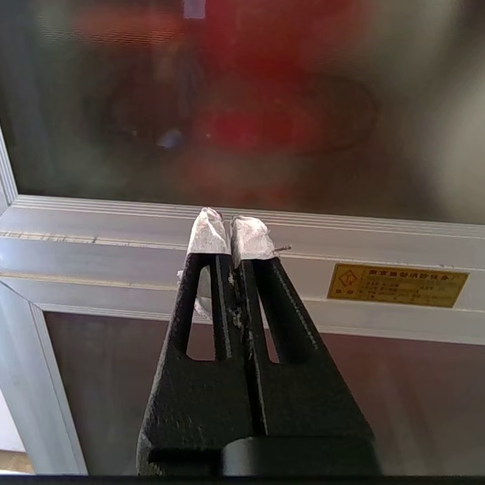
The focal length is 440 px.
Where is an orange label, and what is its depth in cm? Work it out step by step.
Pixel: (396, 285)
Opposite edges: (330, 280), (463, 289)
Size in the image = √((463 - 330)² + (289 - 280)²) = 133 px
Real size ≈ 9.7 cm
Distance = focal length · real size / size in the image = 440 · 9.7 / 133 = 32.1 cm
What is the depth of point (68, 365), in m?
0.411
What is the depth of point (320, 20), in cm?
25.0
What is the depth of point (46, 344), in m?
0.394
